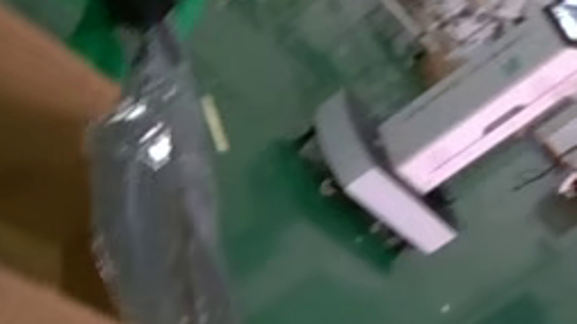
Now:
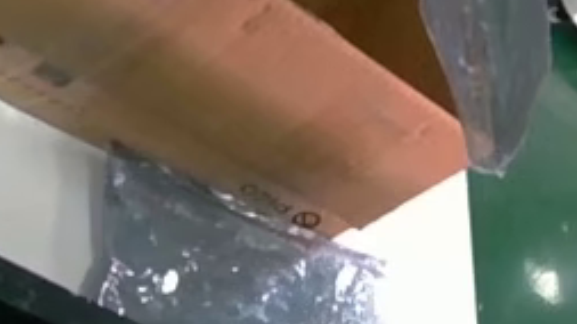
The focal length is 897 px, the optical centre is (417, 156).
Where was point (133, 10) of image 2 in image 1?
out of view
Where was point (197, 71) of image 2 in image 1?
out of view
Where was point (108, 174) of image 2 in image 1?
out of view
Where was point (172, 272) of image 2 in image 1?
out of view
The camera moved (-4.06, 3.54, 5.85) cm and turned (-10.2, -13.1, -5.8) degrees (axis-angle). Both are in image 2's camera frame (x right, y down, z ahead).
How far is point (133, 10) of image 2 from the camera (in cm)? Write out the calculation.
In image 1: out of view, so can't triangulate
Depth ≈ 44.0 cm
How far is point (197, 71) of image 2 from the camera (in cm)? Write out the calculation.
In image 1: out of view, so can't triangulate
Depth ≈ 47.8 cm
